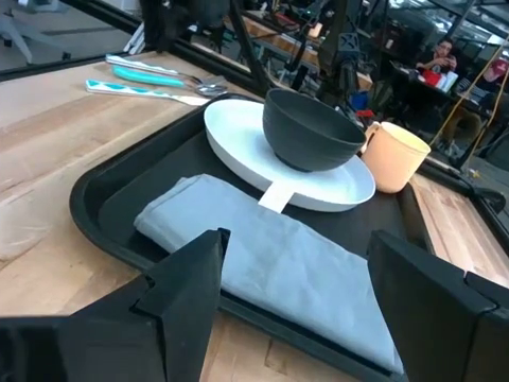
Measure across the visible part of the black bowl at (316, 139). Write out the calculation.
True size ≈ 12.5 cm
Opposite edges: (263, 113), (350, 157)
Size in the image = √((350 - 263)² + (157 - 113)²) = 97 px
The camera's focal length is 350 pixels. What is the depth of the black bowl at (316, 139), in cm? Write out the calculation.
Depth = focal length · true size / size in the image = 350 · 12.5 / 97 = 45.1 cm
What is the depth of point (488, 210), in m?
0.665
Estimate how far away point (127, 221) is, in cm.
29.4
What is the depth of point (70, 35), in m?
2.640
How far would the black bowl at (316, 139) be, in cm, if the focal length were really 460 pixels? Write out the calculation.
Depth = focal length · true size / size in the image = 460 · 12.5 / 97 = 59.3 cm
